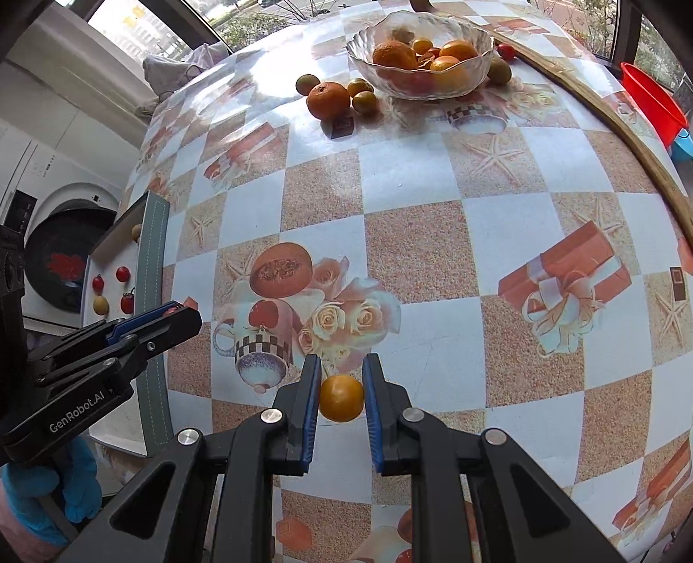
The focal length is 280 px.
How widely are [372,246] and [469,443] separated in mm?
131

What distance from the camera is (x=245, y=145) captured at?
253 mm

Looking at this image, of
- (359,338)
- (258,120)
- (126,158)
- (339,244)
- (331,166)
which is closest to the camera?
(359,338)

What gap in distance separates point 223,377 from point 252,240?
0.363 ft

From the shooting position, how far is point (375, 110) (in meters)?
0.206

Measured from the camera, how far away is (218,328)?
0.201 meters

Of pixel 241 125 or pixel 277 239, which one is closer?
pixel 277 239

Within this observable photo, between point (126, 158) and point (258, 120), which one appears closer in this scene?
point (258, 120)

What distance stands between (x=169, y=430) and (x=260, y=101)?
376 mm

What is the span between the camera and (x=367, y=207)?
0.600 feet

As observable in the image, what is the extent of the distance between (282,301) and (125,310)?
0.690ft

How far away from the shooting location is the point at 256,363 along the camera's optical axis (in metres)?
0.181

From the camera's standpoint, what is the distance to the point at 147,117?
0.643 metres

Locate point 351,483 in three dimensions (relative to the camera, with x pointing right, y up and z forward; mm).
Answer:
(4, -124, 137)

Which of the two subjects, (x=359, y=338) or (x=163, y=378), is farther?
(x=163, y=378)

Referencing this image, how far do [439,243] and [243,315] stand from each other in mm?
146

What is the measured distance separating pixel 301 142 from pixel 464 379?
0.739 feet

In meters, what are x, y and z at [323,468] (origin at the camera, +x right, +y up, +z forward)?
(-0.014, -0.119, 0.145)

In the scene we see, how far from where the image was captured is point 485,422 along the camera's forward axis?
0.406 feet

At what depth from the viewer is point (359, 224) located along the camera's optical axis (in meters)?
0.181

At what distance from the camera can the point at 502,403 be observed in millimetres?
123

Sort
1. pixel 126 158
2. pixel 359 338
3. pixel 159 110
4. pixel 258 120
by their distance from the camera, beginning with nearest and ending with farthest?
pixel 359 338 < pixel 258 120 < pixel 159 110 < pixel 126 158

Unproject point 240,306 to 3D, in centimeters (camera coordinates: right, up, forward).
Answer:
(-8.1, -1.9, 19.8)
